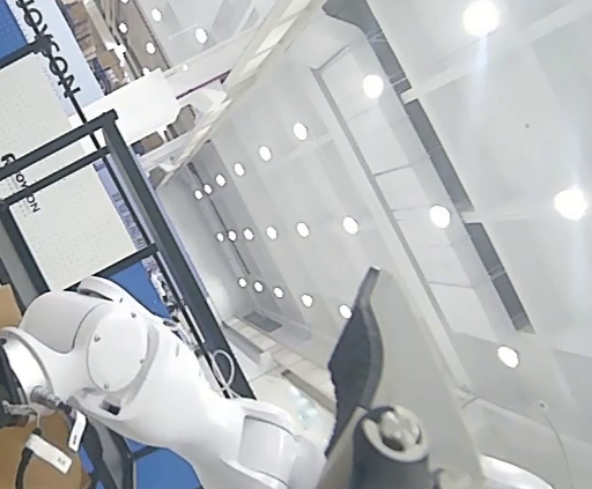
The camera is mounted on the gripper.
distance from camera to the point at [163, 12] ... 22.0 feet
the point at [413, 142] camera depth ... 21.6 feet
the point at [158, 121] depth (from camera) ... 21.2 feet
